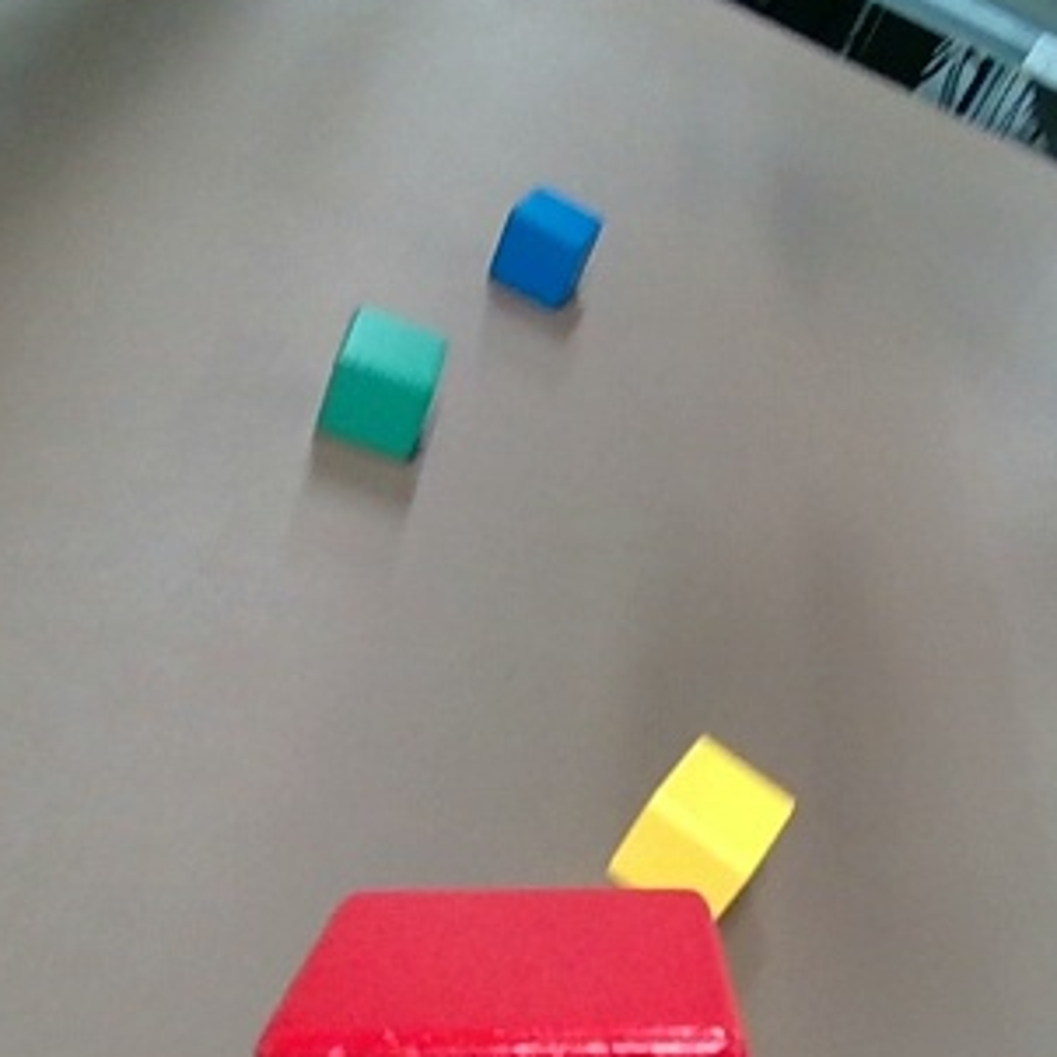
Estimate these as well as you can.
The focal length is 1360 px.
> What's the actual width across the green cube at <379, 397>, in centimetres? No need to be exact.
~5 centimetres
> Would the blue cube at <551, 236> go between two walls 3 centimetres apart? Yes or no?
no
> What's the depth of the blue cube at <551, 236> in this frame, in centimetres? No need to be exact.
~83 centimetres
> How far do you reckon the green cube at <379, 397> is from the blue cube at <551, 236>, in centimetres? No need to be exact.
~22 centimetres
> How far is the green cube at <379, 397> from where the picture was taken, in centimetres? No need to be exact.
~68 centimetres
